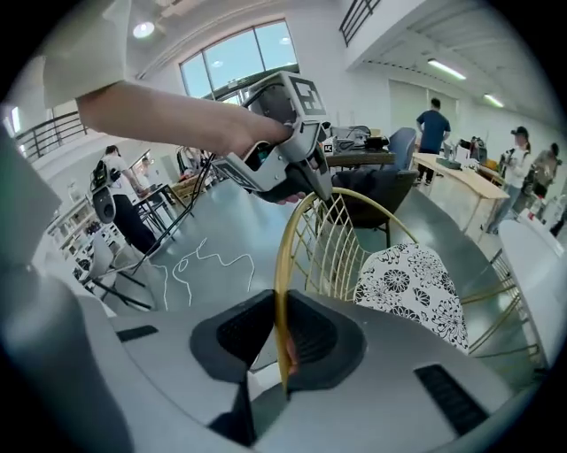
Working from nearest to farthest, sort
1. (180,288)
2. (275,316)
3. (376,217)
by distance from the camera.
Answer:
(275,316), (376,217), (180,288)

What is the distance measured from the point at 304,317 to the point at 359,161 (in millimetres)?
907

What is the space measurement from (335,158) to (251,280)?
3.423ft

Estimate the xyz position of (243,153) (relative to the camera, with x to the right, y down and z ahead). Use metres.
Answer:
(-0.045, -0.079, 0.134)

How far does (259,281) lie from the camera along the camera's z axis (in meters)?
0.954

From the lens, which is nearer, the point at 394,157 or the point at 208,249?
the point at 394,157

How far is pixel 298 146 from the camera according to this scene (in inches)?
5.23

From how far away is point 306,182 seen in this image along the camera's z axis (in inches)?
7.74

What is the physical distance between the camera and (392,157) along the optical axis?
25.82 inches

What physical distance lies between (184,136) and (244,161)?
0.075m

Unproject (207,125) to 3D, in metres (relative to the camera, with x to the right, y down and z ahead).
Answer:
(-0.080, -0.105, 0.110)

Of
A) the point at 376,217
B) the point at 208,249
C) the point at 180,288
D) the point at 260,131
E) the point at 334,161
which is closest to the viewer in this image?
the point at 260,131

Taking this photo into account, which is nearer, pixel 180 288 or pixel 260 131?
pixel 260 131

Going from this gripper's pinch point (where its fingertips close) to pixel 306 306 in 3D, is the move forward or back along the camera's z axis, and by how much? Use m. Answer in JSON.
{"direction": "back", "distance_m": 0.026}

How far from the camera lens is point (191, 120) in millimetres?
101

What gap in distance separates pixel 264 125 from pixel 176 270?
5.665 ft

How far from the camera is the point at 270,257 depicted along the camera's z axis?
1130 millimetres

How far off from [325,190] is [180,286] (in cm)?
151.2

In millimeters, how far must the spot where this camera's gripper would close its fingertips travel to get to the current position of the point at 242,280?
1019

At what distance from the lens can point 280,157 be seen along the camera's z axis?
0.476 feet

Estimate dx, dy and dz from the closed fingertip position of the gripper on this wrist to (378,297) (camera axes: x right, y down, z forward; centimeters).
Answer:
(25.0, 13.5, 16.8)

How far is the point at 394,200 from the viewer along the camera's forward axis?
1.476 feet

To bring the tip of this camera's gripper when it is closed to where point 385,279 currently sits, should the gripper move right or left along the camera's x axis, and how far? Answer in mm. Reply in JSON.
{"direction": "right", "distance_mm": 288}

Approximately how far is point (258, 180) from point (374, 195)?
1.391 feet

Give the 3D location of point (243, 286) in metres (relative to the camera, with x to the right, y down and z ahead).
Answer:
(-0.312, 0.475, 0.947)

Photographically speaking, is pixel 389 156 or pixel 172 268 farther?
pixel 172 268

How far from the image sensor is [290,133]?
0.146 m
